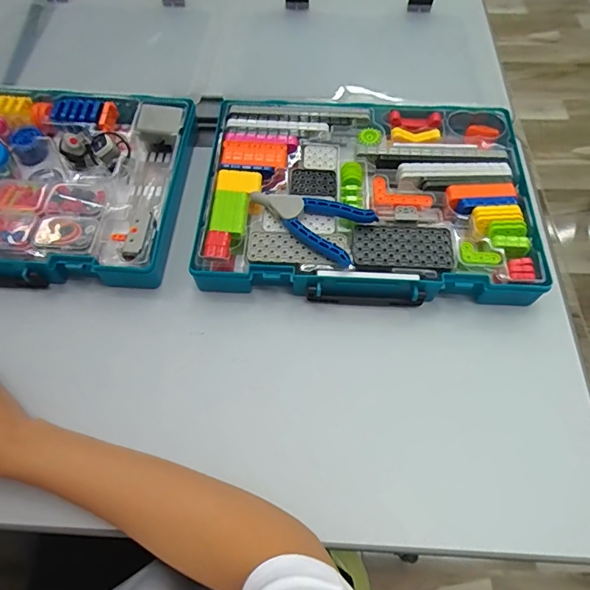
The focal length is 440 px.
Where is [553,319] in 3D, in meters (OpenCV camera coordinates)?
(0.263, 0.025, 0.451)

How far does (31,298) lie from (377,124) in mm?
455

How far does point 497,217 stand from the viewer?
0.477 meters

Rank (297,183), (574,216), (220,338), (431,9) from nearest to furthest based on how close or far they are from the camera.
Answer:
1. (220,338)
2. (297,183)
3. (431,9)
4. (574,216)

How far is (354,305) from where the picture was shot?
1.514ft

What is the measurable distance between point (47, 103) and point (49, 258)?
24.0cm

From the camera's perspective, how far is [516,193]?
1.622 ft

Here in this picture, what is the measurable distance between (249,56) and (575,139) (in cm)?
127.0

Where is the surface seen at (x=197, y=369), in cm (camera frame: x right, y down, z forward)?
(-10.2, 7.8, 45.5)

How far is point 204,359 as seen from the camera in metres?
0.453

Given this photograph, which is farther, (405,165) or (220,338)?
(405,165)

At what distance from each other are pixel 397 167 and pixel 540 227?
0.556 feet

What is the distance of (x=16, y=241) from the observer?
46.6 cm

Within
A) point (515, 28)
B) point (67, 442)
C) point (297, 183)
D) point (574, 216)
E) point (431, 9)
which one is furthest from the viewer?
point (515, 28)

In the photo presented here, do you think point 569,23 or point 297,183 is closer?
point 297,183

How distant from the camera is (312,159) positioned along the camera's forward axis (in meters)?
0.519

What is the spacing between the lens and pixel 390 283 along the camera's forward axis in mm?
442

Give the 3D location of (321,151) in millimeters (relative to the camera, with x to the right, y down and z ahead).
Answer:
(32, -170, 527)

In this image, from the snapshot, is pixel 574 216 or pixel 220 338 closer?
pixel 220 338

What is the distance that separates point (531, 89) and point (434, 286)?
1463mm

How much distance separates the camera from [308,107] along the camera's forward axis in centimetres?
55.5

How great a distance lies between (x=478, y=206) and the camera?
1.589 feet

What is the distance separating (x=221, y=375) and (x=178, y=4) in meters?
0.657
